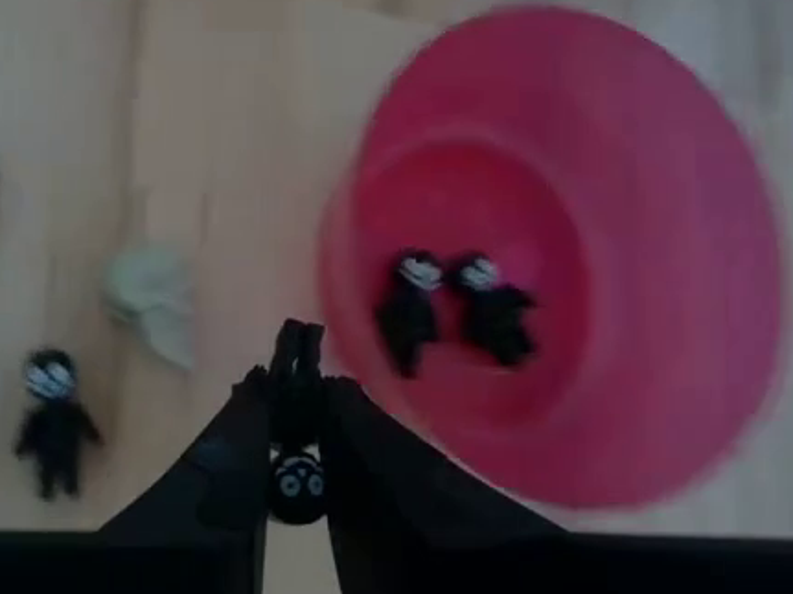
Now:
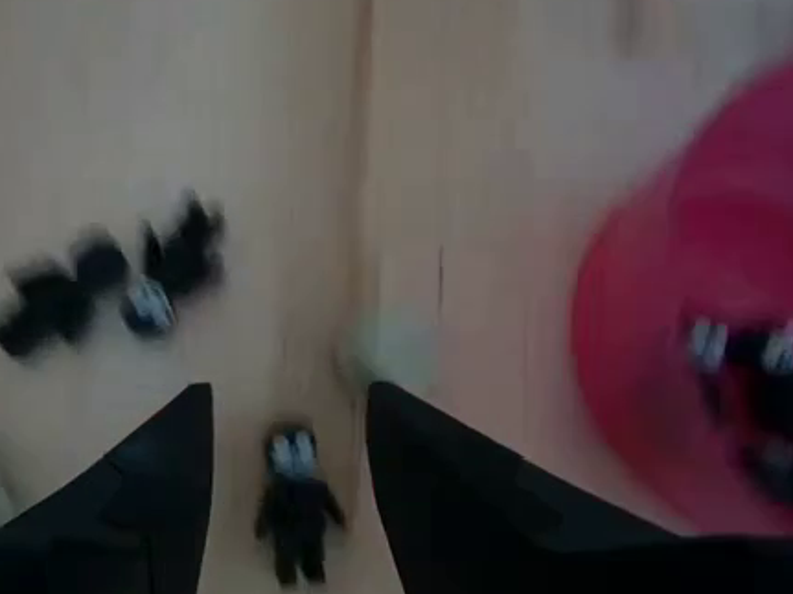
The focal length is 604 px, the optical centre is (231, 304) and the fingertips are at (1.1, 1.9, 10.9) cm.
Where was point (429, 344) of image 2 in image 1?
[192, 273]
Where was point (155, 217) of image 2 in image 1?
out of view
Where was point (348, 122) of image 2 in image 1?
[121, 70]
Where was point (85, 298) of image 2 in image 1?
out of view
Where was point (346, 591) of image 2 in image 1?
[102, 502]
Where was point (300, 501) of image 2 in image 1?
[54, 422]
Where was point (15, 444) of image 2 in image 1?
out of view
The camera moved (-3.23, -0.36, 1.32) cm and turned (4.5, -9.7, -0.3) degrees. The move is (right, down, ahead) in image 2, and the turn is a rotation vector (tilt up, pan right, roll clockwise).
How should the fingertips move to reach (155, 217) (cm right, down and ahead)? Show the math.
Match in image 1: out of view, so can't triangulate
Depth by eye: about 15.1 cm
Right of the camera = (x - centre x) * depth / focal length = (155 - 231) * 15.1 / 604 = -1.9 cm
Down from the camera = (y - centre y) * depth / focal length = (217 - 304) * 15.1 / 604 = -2.2 cm
From the fingertips = (right, down, depth) - fingertips = (-1.9, -2.2, 15.1) - (1.1, 1.9, 10.9) = (-3.0, -4.1, 4.2) cm
Between the fingers? no
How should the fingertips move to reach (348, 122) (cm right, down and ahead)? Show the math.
Match in image 1: (121, 70)
Lens distortion: small
Corrected for the turn = (121, 70) rotated by (-4.5, 9.7, 0.3) degrees = (227, 126)
Disparity in x = 227 - 348 = -121 px
Pixels from centre = 227 - 231 = -4 px
Depth = (focal length * move right - pixels from centre * move ahead) / disparity = (604 * (-3.23) - (-4) * 1.32) / (-121) = (-1950.92 - (-5.28)) / (-121) = -1945.64 / (-121) = 16.1 cm
Right of the camera = (x - centre x) * depth / focal length = (348 - 231) * 16.1 / 604 = 3.1 cm
Down from the camera = (y - centre y) * depth / focal length = (122 - 304) * 16.1 / 604 = -4.9 cm
From the fingertips = (right, down, depth) - fingertips = (3.1, -4.9, 16.1) - (1.1, 1.9, 10.9) = (2.0, -6.8, 5.2) cm
Between the fingers? no
